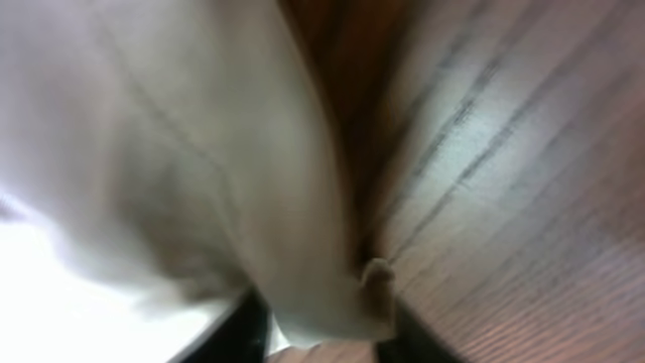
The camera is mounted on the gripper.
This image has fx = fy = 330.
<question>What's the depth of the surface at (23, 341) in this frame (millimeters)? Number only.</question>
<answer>117</answer>
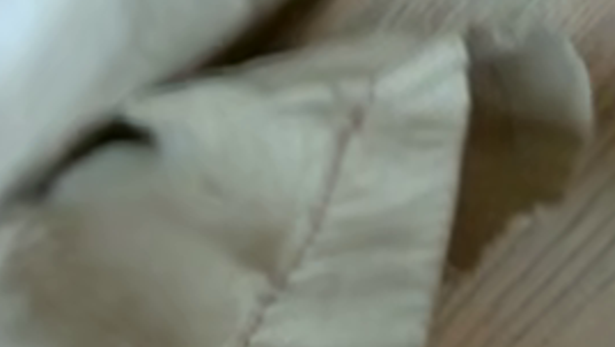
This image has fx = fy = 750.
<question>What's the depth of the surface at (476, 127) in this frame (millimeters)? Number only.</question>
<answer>327</answer>
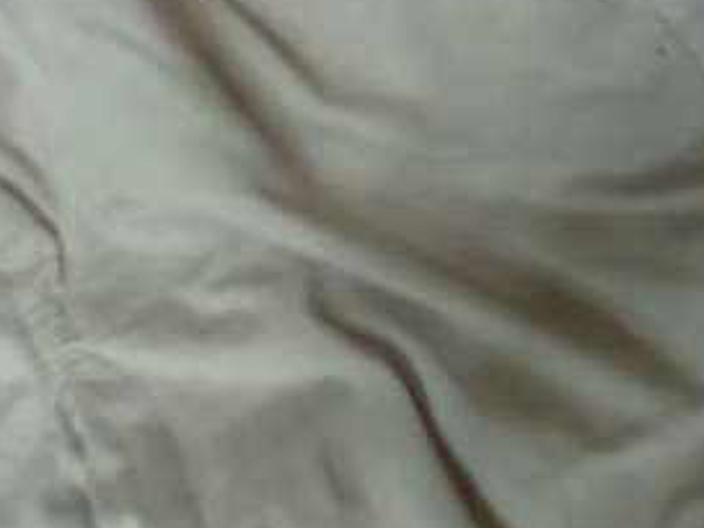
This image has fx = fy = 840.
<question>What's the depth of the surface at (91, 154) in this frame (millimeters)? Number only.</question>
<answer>276</answer>
